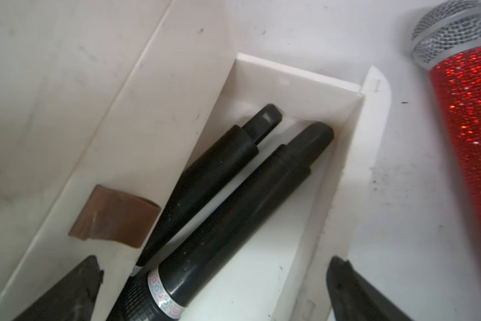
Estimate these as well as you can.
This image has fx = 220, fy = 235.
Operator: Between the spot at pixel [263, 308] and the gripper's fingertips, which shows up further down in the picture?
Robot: the spot at pixel [263, 308]
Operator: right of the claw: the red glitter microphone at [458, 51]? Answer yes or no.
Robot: yes
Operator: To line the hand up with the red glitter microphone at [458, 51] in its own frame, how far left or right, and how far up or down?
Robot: 17.8 centimeters right and 7.0 centimeters up
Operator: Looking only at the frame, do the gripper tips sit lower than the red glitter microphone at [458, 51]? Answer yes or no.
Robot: yes
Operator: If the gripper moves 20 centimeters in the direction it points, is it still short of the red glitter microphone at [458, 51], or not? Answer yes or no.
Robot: no
